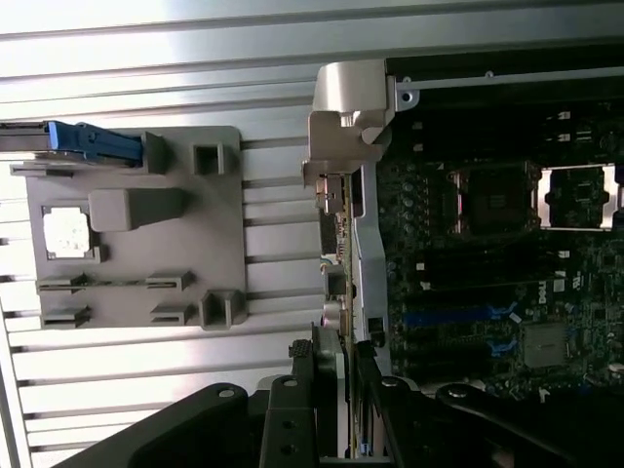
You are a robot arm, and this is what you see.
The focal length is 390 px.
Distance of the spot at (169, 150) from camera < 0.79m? Yes.
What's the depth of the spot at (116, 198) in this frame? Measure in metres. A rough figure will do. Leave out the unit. 0.25
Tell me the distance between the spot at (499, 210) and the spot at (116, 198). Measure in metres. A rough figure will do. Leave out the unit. 0.35
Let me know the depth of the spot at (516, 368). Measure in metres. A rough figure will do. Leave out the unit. 0.41
